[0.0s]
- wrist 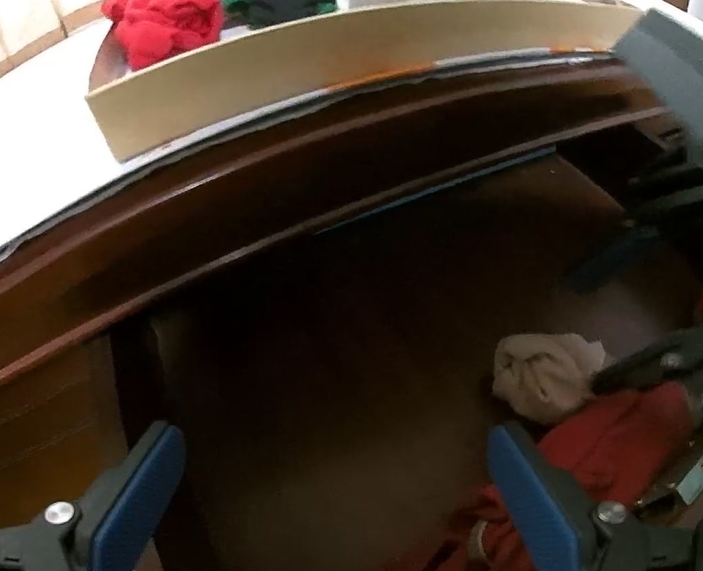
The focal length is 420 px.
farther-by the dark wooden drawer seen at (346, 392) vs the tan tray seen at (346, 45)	3.4 in.
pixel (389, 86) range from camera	6.0 in.
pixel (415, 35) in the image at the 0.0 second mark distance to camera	5.7 in.
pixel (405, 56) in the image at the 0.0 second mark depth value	5.9 in.
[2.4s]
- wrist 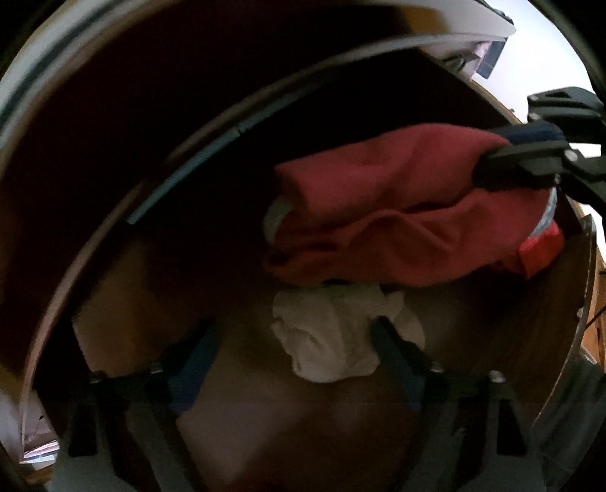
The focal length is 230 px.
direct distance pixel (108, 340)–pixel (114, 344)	0.3 in.
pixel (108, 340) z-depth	5.1 in.
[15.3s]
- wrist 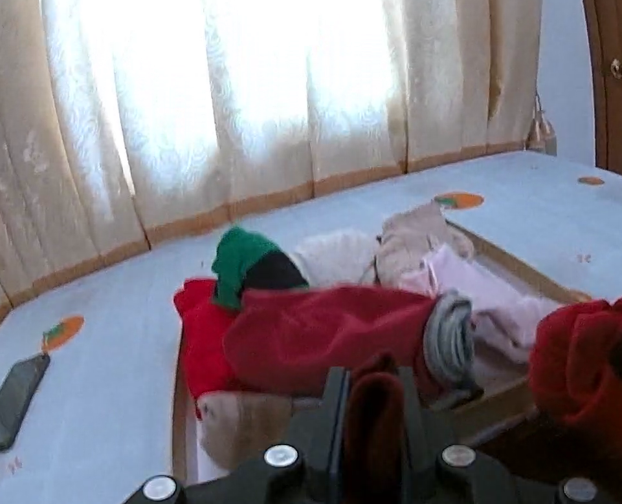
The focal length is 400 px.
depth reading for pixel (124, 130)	22.9 in.
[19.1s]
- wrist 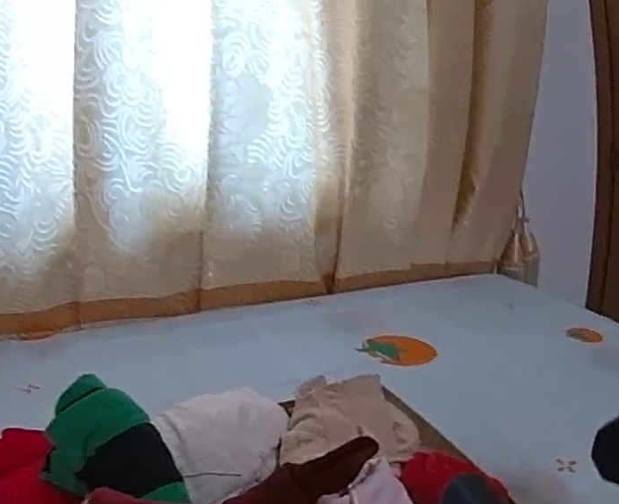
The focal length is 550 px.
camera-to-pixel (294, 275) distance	29.3 in.
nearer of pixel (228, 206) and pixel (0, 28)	Pixel (0, 28).
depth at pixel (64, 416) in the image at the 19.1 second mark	10.4 in.
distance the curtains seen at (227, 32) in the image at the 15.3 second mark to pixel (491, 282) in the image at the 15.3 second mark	21.7 in.
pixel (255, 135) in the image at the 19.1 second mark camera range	26.0 in.
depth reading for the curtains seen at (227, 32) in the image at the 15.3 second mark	22.0 in.
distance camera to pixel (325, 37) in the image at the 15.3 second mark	23.9 in.
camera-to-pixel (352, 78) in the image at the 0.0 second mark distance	5.8 in.
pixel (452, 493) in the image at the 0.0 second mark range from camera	7.2 in.
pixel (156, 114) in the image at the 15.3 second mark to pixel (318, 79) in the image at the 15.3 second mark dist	11.0 in.
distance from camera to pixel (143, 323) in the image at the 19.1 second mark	25.9 in.
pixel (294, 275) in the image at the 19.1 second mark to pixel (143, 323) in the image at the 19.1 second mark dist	8.4 in.
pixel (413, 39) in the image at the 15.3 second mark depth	24.9 in.
